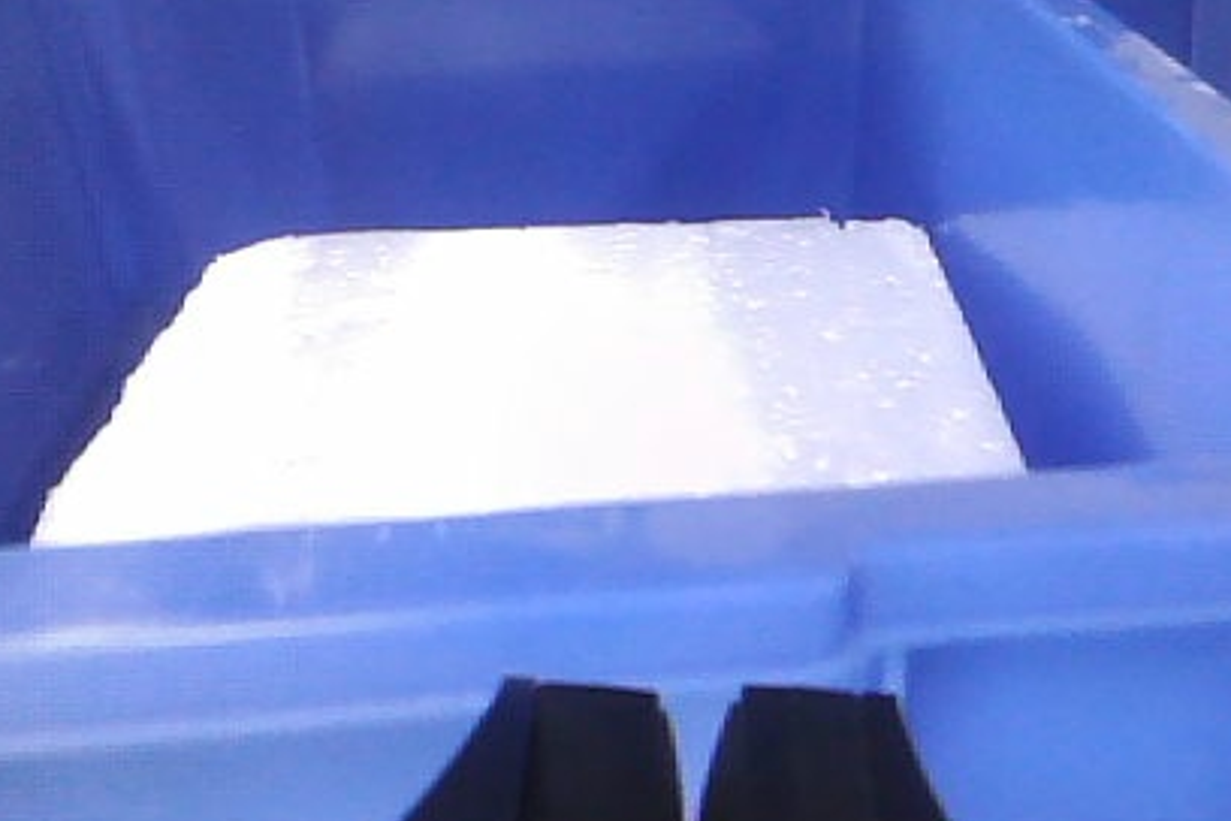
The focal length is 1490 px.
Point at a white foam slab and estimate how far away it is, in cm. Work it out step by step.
Position in the image: (538, 381)
Edge pixels: (120, 396), (969, 332)
Apparent size = sqrt((969 - 120)^2 + (396 - 332)^2) = 851 px
Physical size: about 24.6 cm
Distance = focal length * physical size / apparent size = 1490 * 24.6 / 851 = 43.1 cm
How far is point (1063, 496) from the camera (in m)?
0.205
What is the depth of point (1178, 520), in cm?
19.9
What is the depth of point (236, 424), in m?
0.405
